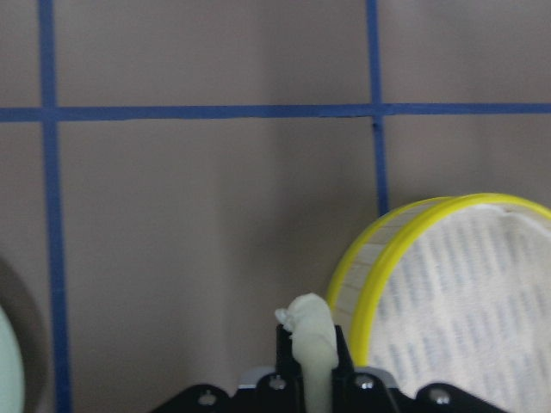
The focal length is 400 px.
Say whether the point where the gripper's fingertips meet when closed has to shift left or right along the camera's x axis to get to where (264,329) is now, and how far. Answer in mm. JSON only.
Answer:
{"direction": "left", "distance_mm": 23}

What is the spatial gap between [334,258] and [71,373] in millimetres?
199

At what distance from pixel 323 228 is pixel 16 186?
0.705 ft

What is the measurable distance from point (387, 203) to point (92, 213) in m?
0.227

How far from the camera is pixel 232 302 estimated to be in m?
0.291

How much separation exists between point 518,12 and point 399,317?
1.105 ft

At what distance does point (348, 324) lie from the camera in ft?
0.658

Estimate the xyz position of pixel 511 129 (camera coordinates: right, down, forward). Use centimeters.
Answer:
(22.5, -7.4, 38.4)

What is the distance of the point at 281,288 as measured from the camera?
0.303 metres

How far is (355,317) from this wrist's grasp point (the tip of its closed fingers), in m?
0.045

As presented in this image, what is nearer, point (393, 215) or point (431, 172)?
point (393, 215)

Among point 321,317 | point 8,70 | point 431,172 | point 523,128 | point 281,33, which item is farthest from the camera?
point 523,128

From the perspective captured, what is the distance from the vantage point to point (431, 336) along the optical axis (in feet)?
0.948

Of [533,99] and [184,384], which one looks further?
[533,99]

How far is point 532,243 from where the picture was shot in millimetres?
284

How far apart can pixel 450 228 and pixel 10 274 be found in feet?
0.965

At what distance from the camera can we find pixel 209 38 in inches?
11.81

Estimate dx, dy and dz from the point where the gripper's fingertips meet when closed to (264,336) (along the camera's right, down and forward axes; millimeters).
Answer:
(-23, 39, 136)

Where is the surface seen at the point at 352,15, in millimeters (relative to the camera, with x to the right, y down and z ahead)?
(63, -162, 340)

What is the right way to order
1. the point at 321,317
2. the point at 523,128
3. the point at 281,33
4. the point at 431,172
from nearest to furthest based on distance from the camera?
the point at 321,317 < the point at 281,33 < the point at 431,172 < the point at 523,128

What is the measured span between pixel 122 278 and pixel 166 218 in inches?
1.95

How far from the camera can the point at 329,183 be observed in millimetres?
322

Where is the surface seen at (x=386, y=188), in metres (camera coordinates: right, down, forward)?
(0.091, -0.015, 0.337)

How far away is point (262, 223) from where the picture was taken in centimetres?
30.2

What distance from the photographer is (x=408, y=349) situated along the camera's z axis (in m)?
0.281

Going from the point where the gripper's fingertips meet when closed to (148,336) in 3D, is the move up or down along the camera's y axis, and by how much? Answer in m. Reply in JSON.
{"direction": "down", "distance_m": 0.031}
